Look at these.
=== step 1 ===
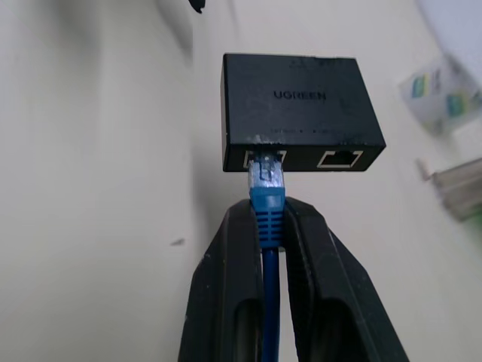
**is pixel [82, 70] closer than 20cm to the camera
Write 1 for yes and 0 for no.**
1

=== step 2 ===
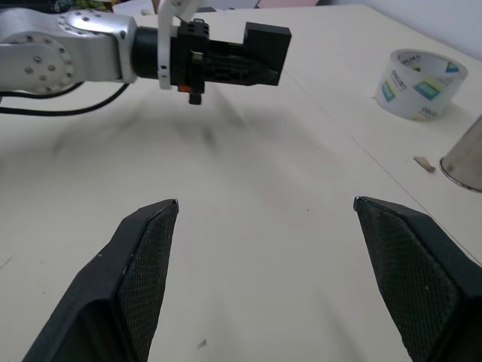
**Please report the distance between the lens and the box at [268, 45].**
The box at [268, 45] sits about 26.9cm away.

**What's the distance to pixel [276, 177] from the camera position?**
Looks like 30.2cm.

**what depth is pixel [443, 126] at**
Around 38.7cm.

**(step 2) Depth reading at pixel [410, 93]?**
The camera is 37.3cm from pixel [410, 93].

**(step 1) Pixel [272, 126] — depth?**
I'd say 9.8cm.

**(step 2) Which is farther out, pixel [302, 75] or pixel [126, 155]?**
It's pixel [302, 75].

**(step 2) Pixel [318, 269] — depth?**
22.7cm or so.

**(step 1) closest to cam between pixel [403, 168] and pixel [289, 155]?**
I'd say pixel [289, 155].

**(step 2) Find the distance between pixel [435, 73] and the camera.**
About 40.7cm from the camera.

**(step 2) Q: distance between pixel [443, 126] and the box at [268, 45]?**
The distance is about 27.5cm.

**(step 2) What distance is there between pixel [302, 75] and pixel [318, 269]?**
They're about 33.0cm apart.

